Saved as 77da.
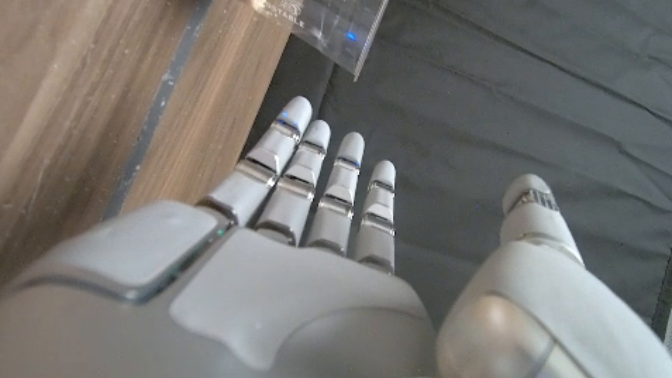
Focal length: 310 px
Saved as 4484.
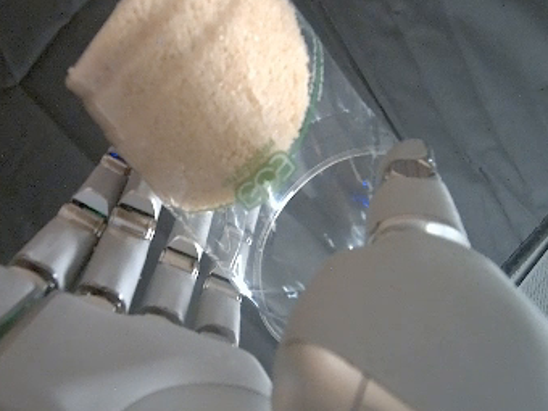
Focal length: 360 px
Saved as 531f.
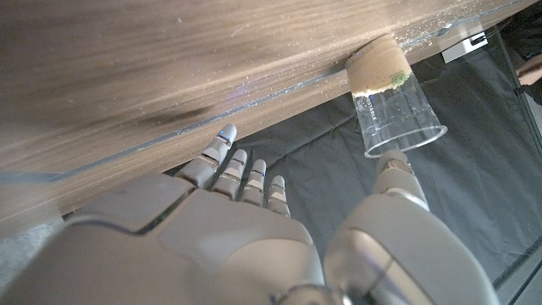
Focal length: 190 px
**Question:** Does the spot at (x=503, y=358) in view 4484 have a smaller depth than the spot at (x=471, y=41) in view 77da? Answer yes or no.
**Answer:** Yes.

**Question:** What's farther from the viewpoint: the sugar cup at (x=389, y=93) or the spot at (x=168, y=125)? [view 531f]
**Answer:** The sugar cup at (x=389, y=93).

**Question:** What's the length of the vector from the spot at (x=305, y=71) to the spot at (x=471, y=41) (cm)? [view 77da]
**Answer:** 30.5 centimeters.

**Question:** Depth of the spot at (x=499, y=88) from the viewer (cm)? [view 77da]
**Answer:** 54.5 centimeters.

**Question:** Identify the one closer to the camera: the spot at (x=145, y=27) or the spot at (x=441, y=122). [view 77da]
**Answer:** The spot at (x=145, y=27).

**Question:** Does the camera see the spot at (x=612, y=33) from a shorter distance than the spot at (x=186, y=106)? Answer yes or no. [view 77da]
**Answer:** No.

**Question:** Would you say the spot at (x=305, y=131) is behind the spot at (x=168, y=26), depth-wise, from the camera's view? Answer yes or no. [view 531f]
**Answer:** Yes.

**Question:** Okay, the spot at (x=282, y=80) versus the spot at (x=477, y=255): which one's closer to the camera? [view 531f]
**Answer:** The spot at (x=282, y=80).

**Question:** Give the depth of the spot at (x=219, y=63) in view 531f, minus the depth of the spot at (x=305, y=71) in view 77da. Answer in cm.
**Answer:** -39.6 centimeters.

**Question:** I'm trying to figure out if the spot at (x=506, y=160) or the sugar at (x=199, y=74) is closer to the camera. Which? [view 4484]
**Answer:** The sugar at (x=199, y=74).

